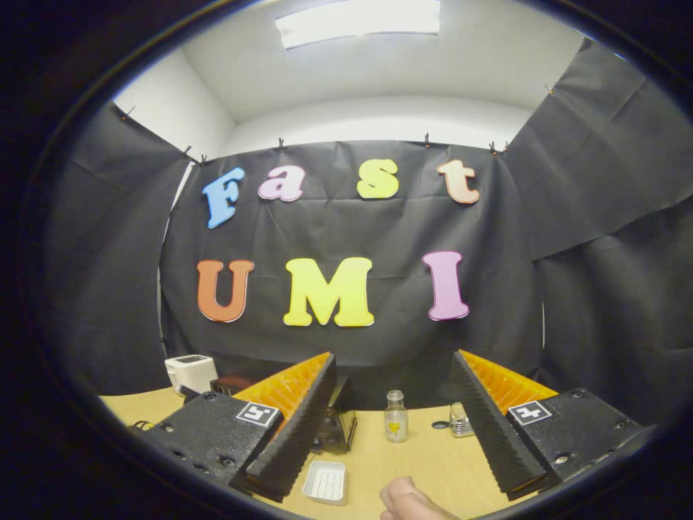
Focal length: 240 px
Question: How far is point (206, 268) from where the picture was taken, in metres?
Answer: 0.936 m

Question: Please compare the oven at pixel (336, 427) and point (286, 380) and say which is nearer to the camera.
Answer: point (286, 380)

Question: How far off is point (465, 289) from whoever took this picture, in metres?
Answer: 0.815 m

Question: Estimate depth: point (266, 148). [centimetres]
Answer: 113.4 cm

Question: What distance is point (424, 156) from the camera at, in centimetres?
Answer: 104.6 cm

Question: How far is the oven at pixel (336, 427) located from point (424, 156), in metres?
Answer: 1.292 m

